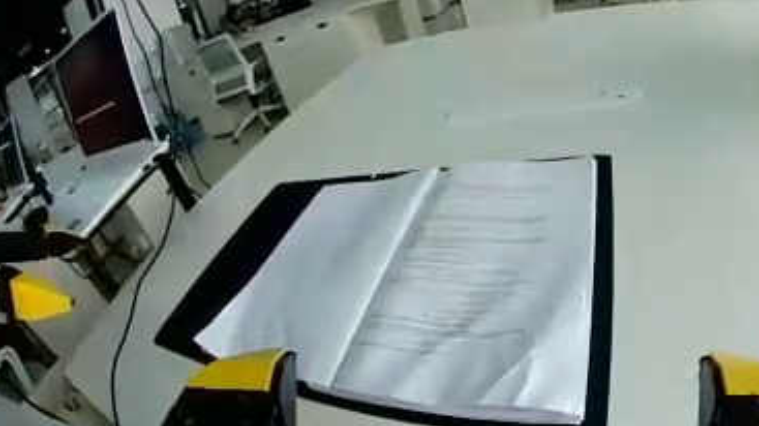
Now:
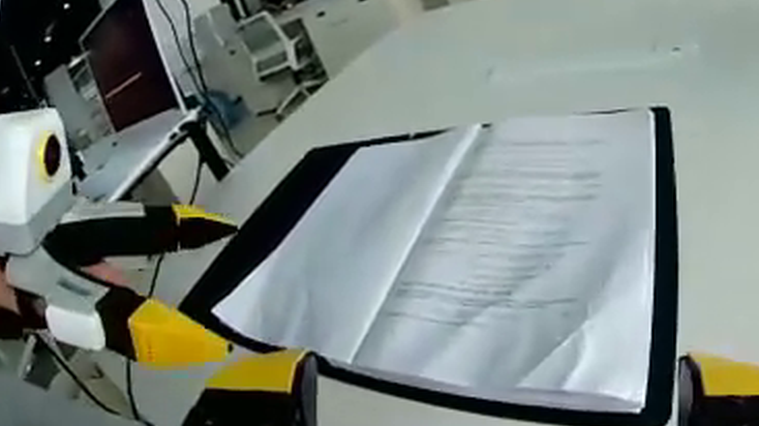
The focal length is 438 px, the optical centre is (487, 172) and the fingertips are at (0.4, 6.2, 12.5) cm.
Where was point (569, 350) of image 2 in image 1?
[519, 373]
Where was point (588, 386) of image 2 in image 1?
[535, 402]
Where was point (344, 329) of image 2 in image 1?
[321, 356]
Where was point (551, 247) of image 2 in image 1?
[503, 284]
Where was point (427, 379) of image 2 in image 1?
[397, 399]
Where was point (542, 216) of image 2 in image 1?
[496, 256]
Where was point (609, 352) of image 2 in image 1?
[553, 374]
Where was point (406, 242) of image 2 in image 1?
[373, 280]
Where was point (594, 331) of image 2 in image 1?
[540, 357]
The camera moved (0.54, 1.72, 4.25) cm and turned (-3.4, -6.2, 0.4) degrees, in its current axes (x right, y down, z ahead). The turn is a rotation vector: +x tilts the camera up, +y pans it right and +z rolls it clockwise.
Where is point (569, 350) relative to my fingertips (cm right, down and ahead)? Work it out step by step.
Same point in image 1: (519, 373)
Lens distortion: too large to triangulate
Estimated depth ≈ 22.3 cm
Right of the camera ≈ 4.5 cm
Down from the camera ≈ 9.7 cm
Offset = (right, down, depth) − fingertips = (4.5, 9.7, 22.3) − (0.4, 6.2, 12.5) = (4.1, 3.5, 9.8) cm
Is that point where the fingertips would close? no
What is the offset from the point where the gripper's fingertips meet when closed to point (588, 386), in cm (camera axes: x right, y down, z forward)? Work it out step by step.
Same point in image 1: (535, 402)
Lens distortion: too large to triangulate
Estimated depth ≈ 20.1 cm
Right of the camera ≈ 5.2 cm
Down from the camera ≈ 10.9 cm
Offset = (right, down, depth) − fingertips = (5.2, 10.9, 20.1) − (0.4, 6.2, 12.5) = (4.8, 4.7, 7.6) cm
Is that point where the fingertips would close? no
